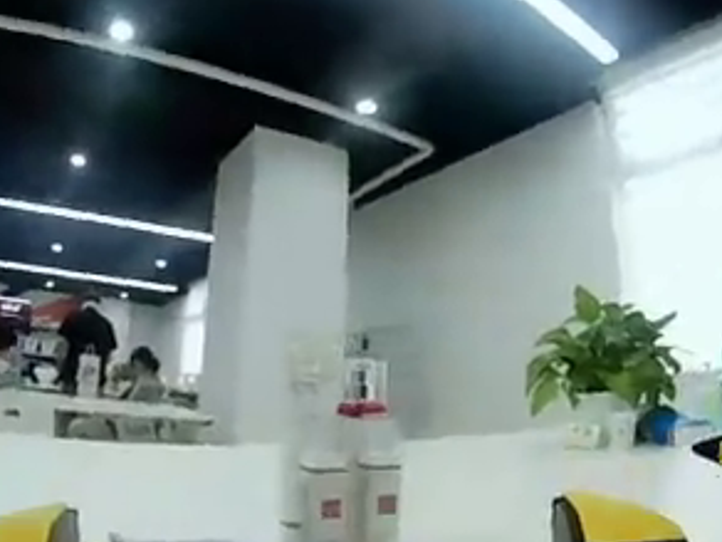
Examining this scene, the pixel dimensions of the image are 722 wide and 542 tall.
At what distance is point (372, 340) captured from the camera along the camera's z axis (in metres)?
3.769

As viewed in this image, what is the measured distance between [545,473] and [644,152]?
7.492ft

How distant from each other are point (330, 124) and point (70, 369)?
7.684 feet

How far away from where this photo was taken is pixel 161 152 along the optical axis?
3.654 meters

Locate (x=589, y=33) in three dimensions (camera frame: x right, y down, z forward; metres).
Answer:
(1.113, -1.115, 2.142)

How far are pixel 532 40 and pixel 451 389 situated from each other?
207.6 centimetres

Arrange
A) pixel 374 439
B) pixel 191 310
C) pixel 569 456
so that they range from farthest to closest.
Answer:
pixel 191 310 → pixel 569 456 → pixel 374 439

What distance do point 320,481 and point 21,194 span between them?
4956 mm

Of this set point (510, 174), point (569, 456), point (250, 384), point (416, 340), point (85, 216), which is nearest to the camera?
point (569, 456)

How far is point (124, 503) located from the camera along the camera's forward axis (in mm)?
463

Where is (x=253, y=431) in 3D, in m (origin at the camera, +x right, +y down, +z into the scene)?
(-0.573, 0.877, 2.711)

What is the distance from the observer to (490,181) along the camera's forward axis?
3231mm

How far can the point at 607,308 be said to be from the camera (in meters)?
1.174

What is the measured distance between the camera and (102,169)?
150.79 inches

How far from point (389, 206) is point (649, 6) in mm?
2371

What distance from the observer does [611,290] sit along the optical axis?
2.458 meters

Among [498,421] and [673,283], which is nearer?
[673,283]

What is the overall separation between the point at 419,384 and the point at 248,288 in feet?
4.196

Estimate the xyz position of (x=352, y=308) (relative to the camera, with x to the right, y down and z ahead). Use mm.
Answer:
(-65, 285, 4010)

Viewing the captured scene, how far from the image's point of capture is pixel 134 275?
5132mm

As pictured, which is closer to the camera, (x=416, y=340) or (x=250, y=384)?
(x=250, y=384)

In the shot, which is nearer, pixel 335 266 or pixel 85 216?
pixel 335 266

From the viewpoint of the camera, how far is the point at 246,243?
2.964 metres
